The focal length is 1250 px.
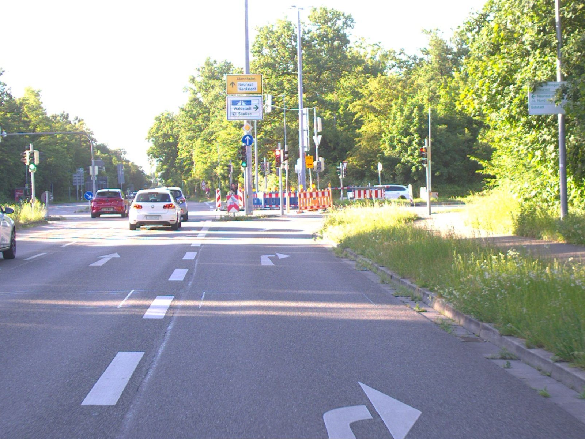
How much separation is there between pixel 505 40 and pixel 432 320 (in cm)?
1805

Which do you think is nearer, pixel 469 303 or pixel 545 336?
pixel 545 336

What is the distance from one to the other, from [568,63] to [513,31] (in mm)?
2443

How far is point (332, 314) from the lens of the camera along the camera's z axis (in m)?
15.8

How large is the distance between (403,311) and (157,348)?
465 centimetres

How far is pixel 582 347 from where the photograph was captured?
1020 cm

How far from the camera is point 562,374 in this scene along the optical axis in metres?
10.3

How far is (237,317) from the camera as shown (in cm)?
1525

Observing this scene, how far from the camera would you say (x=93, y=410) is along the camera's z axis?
885 centimetres

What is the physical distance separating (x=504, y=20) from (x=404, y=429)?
26.3 meters

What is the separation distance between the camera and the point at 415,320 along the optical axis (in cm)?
1492

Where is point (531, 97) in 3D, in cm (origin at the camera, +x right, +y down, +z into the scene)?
(566, -287, 2972)

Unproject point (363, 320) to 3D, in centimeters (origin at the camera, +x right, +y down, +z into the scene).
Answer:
(85, 119, 1495)

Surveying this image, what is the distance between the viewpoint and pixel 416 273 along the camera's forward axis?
65.5ft

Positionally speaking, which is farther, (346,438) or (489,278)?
(489,278)

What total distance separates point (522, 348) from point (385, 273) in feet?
36.6

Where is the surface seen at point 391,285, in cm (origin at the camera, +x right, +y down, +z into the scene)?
(160, 106, 2035)

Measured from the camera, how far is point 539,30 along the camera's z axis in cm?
3099

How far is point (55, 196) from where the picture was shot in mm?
60388

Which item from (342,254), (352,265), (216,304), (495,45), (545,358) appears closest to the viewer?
(545,358)

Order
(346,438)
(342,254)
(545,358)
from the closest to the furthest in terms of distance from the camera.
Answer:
(346,438), (545,358), (342,254)

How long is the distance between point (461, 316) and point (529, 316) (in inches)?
105

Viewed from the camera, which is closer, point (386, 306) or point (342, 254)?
point (386, 306)
